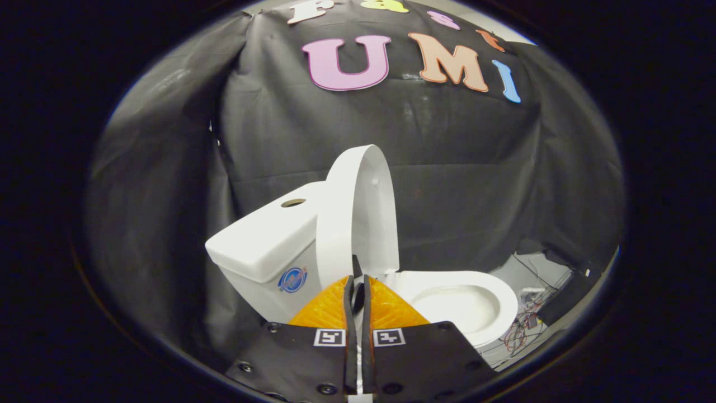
How far away does the cistern sit from the point where this was shot?

roughly 18.2 cm

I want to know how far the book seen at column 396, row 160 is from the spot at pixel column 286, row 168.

book not visible

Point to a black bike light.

black bike light not visible

